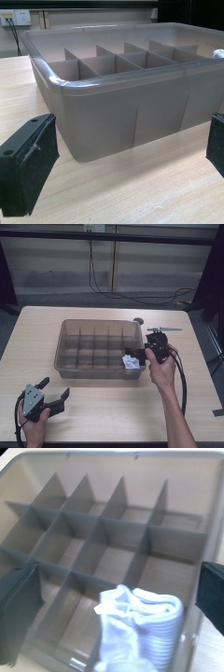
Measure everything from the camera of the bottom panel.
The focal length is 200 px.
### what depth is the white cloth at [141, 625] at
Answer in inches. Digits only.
6.1

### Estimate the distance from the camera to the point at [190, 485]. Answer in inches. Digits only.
9.2

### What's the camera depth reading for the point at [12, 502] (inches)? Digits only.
11.7

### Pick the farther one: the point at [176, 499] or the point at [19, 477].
point at [19, 477]

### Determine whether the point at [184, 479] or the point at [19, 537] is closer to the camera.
point at [184, 479]

